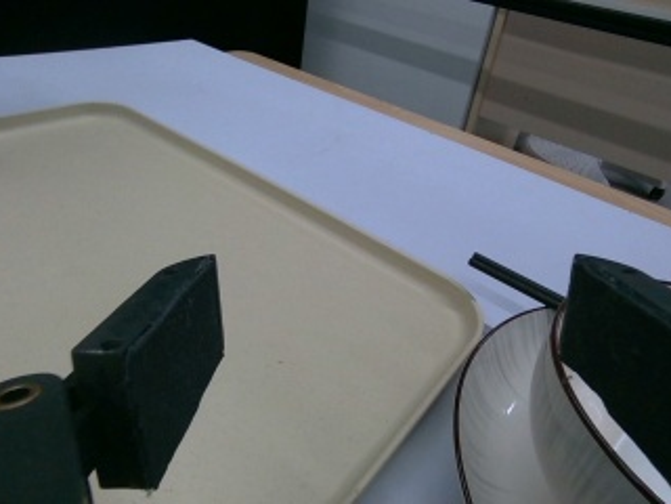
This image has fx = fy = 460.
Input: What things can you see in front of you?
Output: I can see a flat tray, a plate and a bowl with dark rims, and a thin dark stick, all on a white table.
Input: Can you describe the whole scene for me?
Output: I'm looking down at a white tabletop with my dark gripper fingers at either side of the view. A large beige tray fills much of the left, and some pale, dark-rimmed dishes sit at the lower right. Beyond the table edge there are light-coloured panels and a dark area.
Input: Distance of pixel (550, 339) from the lens? Measure in cm.
Output: 13.7
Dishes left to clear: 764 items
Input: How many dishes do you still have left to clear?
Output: I have 764 items left to clear.
Input: Judge whether pixel (518, 22) lies more than 200 centimetres away from the camera.
Output: No
Input: Tell me how far into the scene the plate seen at (502, 410) sits, measured from the camera. Measure in cm.
Output: 17.6
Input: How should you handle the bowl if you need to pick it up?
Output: I should grip it gently by the rim and lift it slowly and level, since it could chip or spill anything inside.
Input: please estimate depth for the tray seen at (122, 211)
Measure in cm.
Output: 28.7
